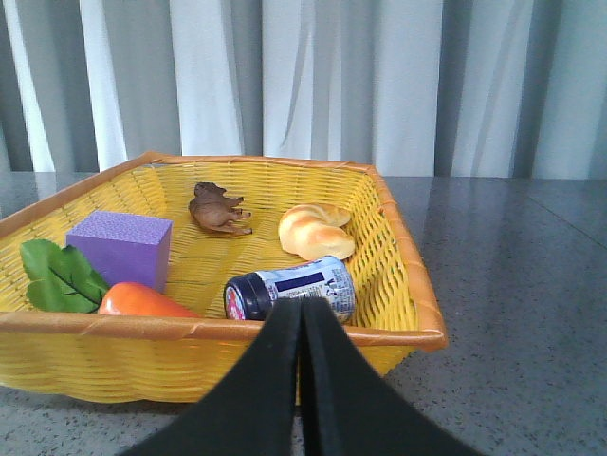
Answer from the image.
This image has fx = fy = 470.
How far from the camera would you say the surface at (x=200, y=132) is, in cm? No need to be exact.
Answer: 75 centimetres.
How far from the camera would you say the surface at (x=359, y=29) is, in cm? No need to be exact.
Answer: 71 centimetres.
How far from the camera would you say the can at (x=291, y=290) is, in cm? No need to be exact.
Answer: 30 centimetres.
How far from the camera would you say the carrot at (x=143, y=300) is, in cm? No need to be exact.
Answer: 29 centimetres.
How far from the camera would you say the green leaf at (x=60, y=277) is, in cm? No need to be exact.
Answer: 30 centimetres.
